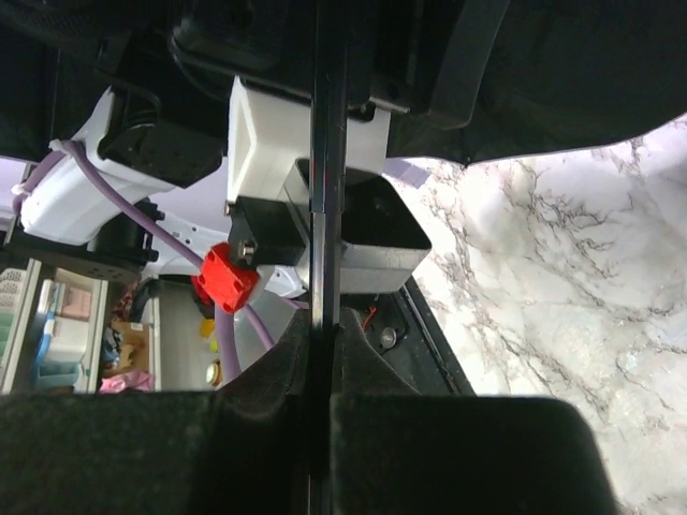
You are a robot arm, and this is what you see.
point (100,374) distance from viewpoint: 1999 millimeters.
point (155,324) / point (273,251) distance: 2476 millimeters.
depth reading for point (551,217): 462 millimeters.
